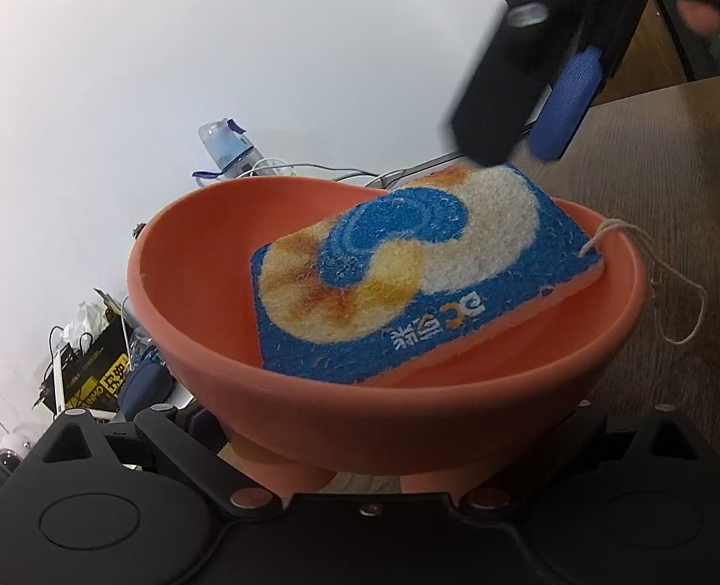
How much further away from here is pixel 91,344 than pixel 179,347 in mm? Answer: 479
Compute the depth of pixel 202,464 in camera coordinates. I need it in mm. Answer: 68
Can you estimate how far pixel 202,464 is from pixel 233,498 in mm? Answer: 14
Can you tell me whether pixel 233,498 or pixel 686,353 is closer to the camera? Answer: pixel 233,498
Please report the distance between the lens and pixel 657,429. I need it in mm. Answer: 68
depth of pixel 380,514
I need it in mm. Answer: 56
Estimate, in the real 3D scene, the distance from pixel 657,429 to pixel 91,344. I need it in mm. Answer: 701
